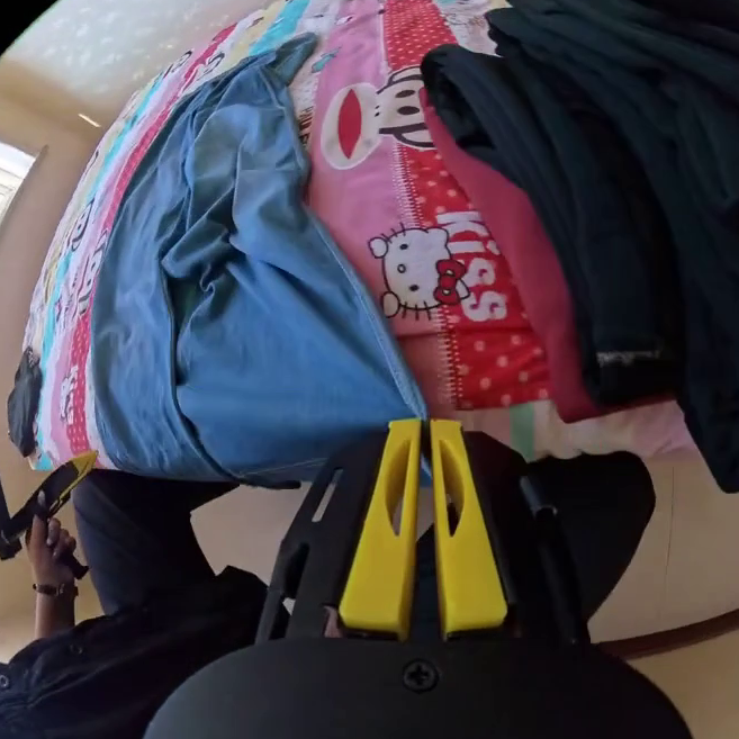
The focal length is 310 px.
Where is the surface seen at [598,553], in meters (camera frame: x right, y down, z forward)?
(0.176, 0.136, 0.168)

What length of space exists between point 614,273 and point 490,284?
0.120m

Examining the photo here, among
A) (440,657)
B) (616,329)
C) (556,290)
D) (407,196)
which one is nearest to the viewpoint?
(440,657)

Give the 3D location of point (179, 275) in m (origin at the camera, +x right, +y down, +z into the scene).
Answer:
(-0.206, -0.109, 0.308)

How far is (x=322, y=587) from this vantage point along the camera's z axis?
0.057 metres

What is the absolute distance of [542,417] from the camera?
0.646 feet

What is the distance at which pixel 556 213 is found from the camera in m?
0.133

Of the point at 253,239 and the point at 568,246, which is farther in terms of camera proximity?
the point at 253,239

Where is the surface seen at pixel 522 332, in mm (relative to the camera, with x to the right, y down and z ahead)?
(109, -30, 210)

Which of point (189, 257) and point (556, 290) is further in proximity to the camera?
point (189, 257)

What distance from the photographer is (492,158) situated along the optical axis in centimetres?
18.9

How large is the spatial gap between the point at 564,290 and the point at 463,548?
161 mm

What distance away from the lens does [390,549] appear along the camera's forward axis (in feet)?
0.213

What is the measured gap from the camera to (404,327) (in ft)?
0.742

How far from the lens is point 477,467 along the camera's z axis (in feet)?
0.284

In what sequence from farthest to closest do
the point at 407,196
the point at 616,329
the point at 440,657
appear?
the point at 407,196 > the point at 616,329 > the point at 440,657

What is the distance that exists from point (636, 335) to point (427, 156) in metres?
0.259

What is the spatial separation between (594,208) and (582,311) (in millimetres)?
53

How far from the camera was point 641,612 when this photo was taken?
487 millimetres

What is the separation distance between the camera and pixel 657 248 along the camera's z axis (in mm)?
96

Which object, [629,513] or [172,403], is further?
[172,403]

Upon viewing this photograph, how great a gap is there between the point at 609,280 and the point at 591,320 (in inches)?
1.09

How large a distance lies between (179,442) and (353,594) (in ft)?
0.998
